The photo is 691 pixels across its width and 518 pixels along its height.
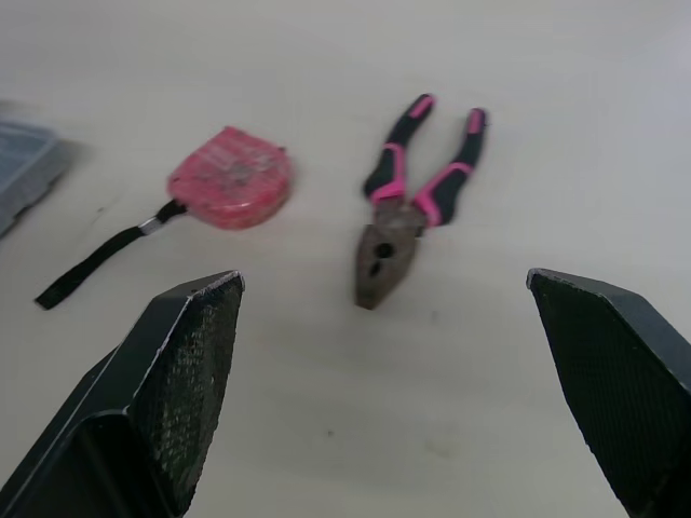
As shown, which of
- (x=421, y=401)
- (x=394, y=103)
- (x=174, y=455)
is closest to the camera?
(x=174, y=455)

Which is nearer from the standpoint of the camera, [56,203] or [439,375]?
[439,375]

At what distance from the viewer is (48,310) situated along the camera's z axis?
19.1 centimetres

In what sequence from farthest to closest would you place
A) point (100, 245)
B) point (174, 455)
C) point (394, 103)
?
point (394, 103)
point (100, 245)
point (174, 455)

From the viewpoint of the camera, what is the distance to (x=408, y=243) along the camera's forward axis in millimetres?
203

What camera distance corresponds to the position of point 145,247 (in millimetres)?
215

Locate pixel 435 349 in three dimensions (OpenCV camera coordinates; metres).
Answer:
(0.037, 0.037, 0.178)

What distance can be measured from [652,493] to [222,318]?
7.9 centimetres

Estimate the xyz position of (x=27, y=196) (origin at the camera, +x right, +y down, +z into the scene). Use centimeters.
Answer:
(-17.1, -3.4, 22.5)

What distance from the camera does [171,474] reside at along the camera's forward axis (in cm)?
6.4

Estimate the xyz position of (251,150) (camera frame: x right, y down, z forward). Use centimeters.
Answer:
(-5.3, -6.1, 23.6)

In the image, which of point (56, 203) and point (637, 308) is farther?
point (56, 203)

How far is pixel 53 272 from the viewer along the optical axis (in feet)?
0.669

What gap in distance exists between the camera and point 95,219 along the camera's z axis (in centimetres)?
22.6

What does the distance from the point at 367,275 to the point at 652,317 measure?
0.431ft

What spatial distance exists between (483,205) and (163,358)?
197 mm

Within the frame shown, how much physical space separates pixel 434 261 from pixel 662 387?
0.475 feet

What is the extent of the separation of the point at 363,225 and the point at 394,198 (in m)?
0.021

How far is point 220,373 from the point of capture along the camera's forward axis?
8.6 centimetres

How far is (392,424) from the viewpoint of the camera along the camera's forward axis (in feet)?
0.520

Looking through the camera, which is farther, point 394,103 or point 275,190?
point 394,103

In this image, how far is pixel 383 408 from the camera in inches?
6.39

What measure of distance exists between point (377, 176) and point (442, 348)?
0.101 m
